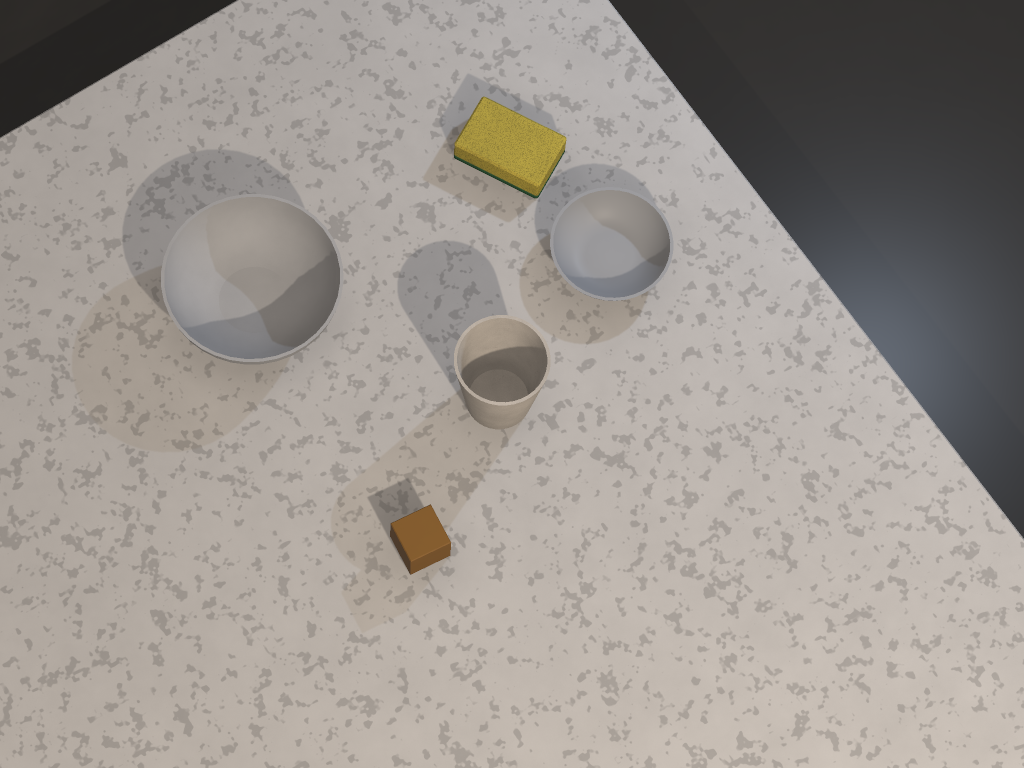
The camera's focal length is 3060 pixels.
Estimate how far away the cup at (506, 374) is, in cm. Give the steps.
Actual span: about 9.8 cm
Edges: (487, 317), (521, 419)
Apparent span = sqrt((521 - 487)^2 + (419 - 317)^2) = 108 px
Distance = focal length * actual span / apparent span = 3060 * 9.8 / 108 = 277.7 cm
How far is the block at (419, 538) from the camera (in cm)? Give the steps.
Actual span: about 4.8 cm
Edges: (408, 515), (432, 563)
Apparent span = sqrt((432 - 408)^2 + (563 - 515)^2) = 54 px
Distance = focal length * actual span / apparent span = 3060 * 4.8 / 54 = 272.0 cm
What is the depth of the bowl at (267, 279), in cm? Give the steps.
Actual span: about 16.4 cm
Edges: (161, 279), (342, 279)
Apparent span = 342 - 161 = 181 px
Distance = focal length * actual span / apparent span = 3060 * 16.4 / 181 = 277.3 cm
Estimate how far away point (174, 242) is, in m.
2.777
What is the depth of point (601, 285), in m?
2.834
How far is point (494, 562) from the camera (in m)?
2.740
